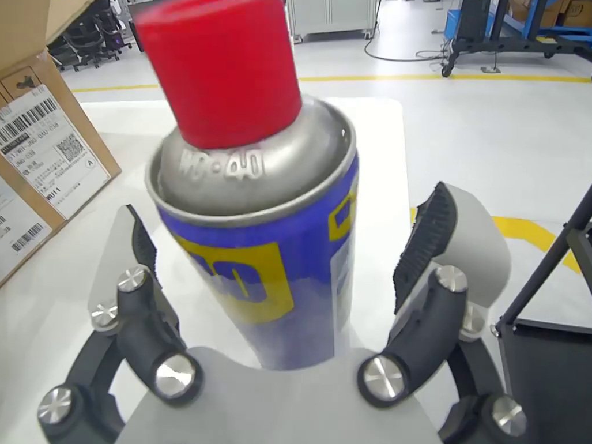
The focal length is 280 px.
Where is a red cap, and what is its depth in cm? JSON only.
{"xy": [217, 49], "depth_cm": 5.8}
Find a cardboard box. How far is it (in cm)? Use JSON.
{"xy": [36, 160], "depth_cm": 26.9}
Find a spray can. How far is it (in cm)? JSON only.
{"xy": [253, 180], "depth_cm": 7.0}
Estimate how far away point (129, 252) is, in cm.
9.1
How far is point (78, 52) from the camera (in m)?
3.68
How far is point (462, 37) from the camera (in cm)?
191.7
